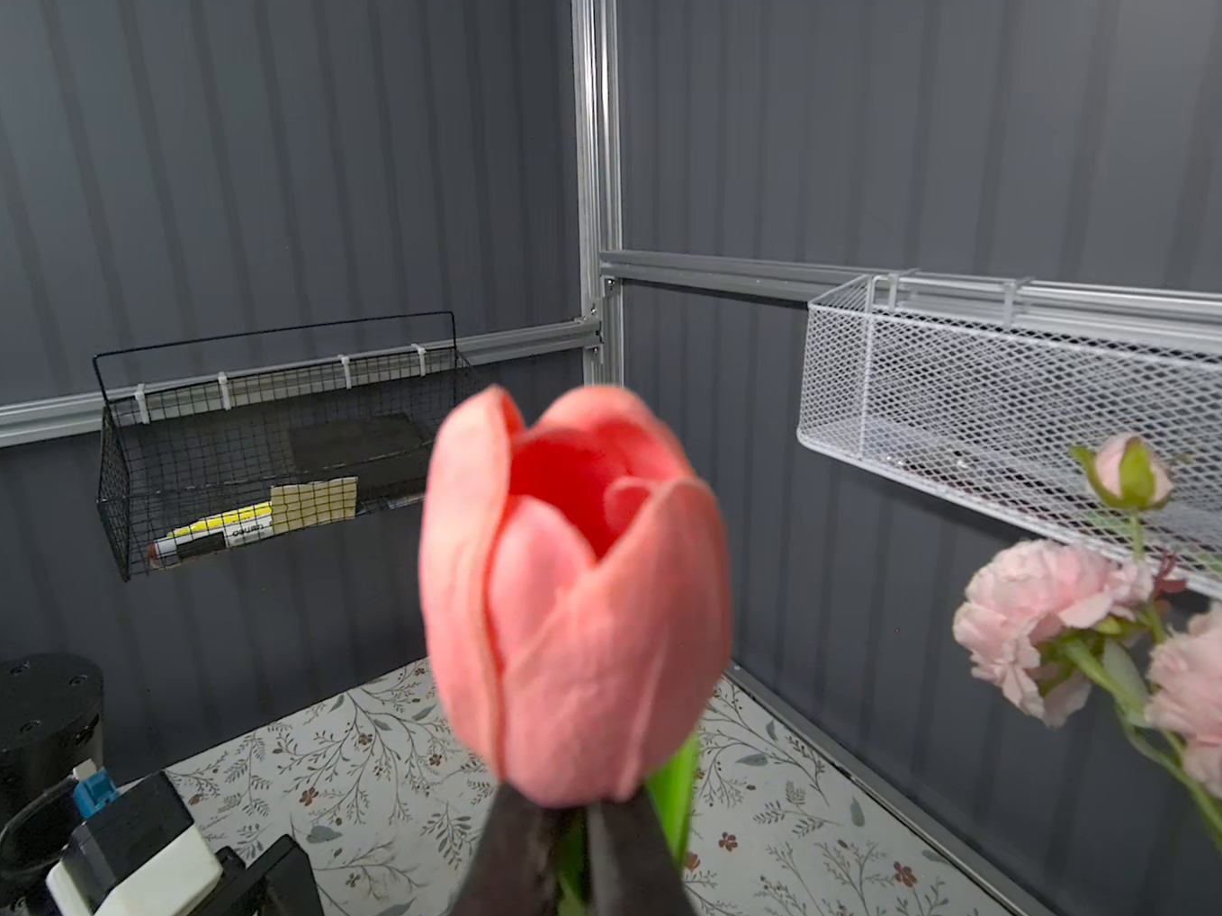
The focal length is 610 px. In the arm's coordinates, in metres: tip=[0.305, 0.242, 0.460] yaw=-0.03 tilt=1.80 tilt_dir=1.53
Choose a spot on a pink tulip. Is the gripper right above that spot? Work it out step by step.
Pink tulip: at (608, 643)
Going straight down, the gripper lands at: (583, 737)
Offset right in the image ≈ 0.003 m
Offset up in the image ≈ -0.024 m, ignoring height (the point only appears above the landing spot because of the viewpoint)
Image right, in the arm's axes = (cos(yaw), sin(yaw)) = (cos(-0.03), sin(-0.03)) = (1.000, -0.030)
Image up, in the arm's axes = (-sin(yaw), cos(yaw)) = (0.030, 1.000)
Move = offset right × image right + offset up × image up = 0.003 × (1.000, -0.030) + (-0.024) × (0.030, 1.000) = (0.002, -0.024) m
Goal = tip + move = (0.305, 0.242) + (0.002, -0.024) = (0.307, 0.218) m
Length of the move = √(0.002² + (-0.024)²) = 0.024 m
Lined up (within 0.02 m)? 0.024 ≥ 0.02, so no
